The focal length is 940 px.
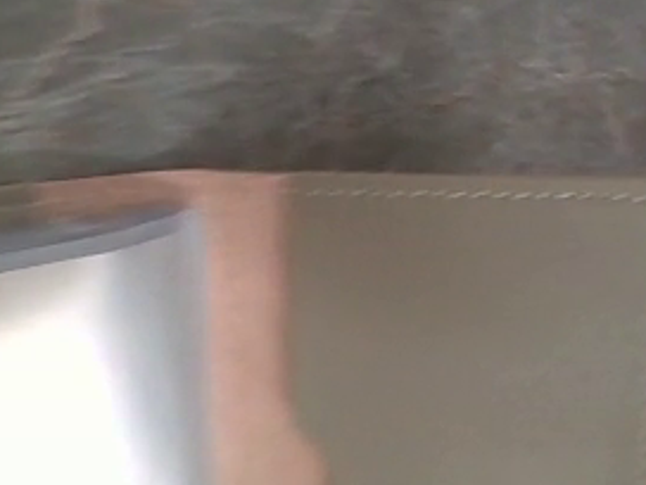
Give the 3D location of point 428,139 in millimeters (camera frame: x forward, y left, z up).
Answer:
(181, -20, 20)

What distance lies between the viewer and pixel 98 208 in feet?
0.477

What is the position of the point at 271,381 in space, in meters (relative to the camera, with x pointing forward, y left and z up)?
(0.161, 0.009, -0.024)

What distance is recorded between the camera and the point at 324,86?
0.166 metres

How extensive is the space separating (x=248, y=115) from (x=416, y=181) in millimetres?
31

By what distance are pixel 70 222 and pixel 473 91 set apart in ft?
0.278

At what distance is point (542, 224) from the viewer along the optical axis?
140 millimetres

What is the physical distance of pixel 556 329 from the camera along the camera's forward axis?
5.59 inches

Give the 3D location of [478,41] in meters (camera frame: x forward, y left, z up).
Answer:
(0.183, -0.030, 0.039)

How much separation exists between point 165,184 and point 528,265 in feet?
0.193

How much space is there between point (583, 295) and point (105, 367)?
0.072 metres

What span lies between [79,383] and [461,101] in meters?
0.092

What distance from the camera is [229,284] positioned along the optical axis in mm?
158

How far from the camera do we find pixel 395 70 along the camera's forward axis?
0.569 feet

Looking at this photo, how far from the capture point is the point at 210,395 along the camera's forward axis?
0.158 metres

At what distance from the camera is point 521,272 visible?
0.142 metres

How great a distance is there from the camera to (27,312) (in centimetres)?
13.2

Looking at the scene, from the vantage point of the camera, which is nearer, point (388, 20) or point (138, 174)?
point (138, 174)

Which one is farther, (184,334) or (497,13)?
(497,13)

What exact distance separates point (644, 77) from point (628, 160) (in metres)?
0.019
